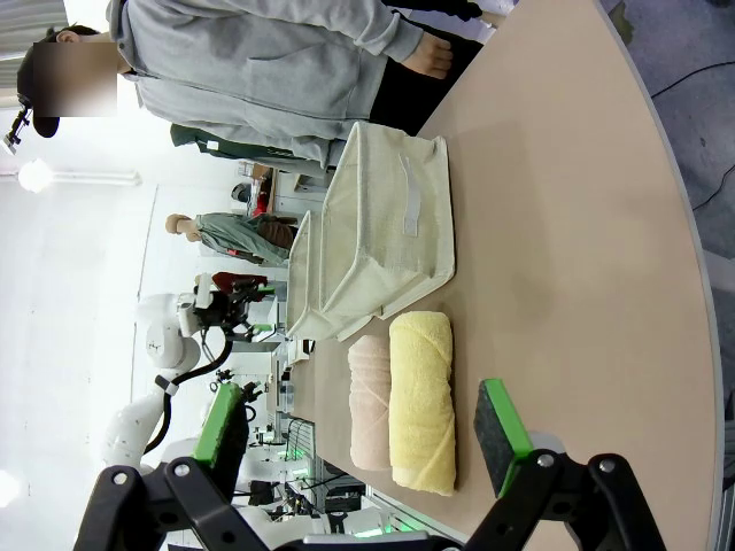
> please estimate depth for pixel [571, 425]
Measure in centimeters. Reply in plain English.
In this image, the depth of pixel [571, 425] is roughly 31.1 cm.
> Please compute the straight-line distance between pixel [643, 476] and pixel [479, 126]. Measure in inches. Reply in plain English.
The distance from pixel [643, 476] to pixel [479, 126] is 17.0 in.
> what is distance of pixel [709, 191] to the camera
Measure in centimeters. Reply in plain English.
Pixel [709, 191] lies at roughly 86.3 cm from the camera.
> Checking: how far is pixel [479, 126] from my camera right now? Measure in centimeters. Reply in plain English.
The distance between the lens and pixel [479, 126] is 49.4 cm.
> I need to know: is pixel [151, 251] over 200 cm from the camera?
yes
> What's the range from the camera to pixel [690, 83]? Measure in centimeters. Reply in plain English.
Pixel [690, 83] has a depth from the camera of 87.7 cm.
